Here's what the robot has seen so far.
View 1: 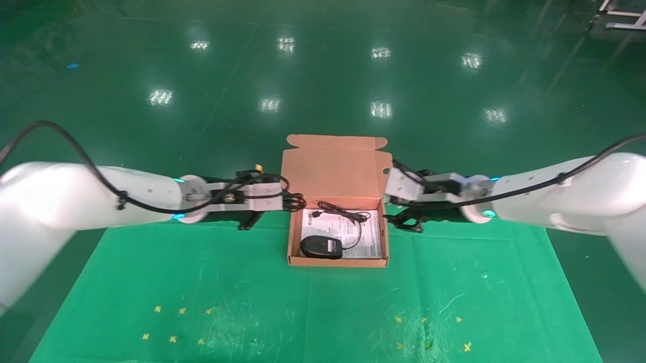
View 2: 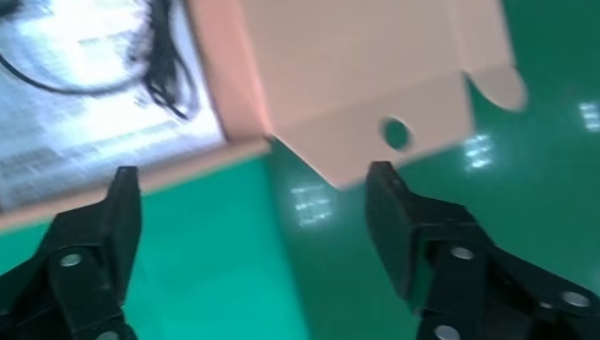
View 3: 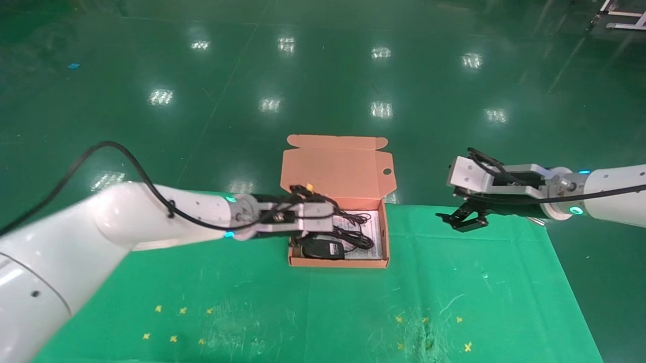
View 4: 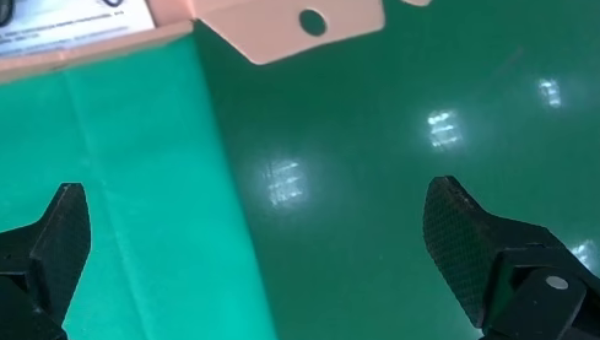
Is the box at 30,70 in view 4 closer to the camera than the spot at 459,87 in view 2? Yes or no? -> yes
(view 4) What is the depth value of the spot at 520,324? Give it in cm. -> 9.3 centimetres
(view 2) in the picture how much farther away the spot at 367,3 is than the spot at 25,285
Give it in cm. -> 26.4 centimetres
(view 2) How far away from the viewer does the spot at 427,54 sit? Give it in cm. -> 39.1 centimetres
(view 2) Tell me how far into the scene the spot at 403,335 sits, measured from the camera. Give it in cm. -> 45.3 centimetres
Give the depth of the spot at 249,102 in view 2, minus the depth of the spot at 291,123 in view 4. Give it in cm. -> -13.1 centimetres
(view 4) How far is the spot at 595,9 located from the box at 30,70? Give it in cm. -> 78.0 centimetres
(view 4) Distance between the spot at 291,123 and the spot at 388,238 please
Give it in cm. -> 15.6 centimetres
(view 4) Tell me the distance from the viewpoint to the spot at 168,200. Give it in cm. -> 38.9 centimetres
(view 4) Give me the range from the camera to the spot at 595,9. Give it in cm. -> 81.4 centimetres
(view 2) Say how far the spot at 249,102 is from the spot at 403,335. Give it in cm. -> 24.2 centimetres
